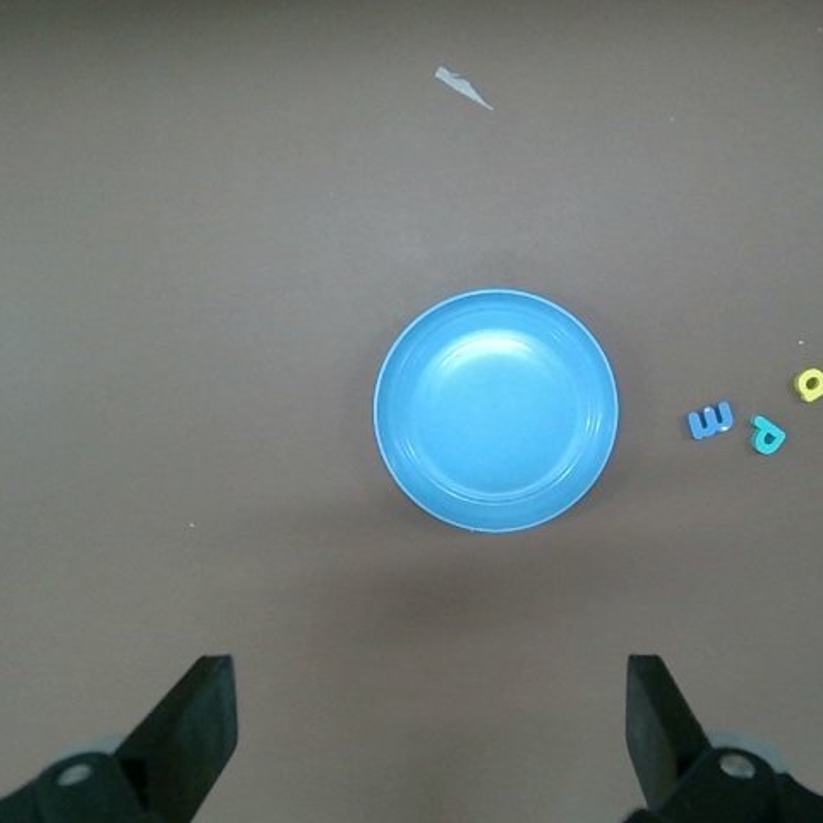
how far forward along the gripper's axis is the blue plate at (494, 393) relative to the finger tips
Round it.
Roughly 40 centimetres ahead of the tips.
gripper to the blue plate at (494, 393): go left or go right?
Easy: right.
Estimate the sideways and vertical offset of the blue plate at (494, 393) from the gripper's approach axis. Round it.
The gripper should go 3 centimetres to the right and 5 centimetres up.
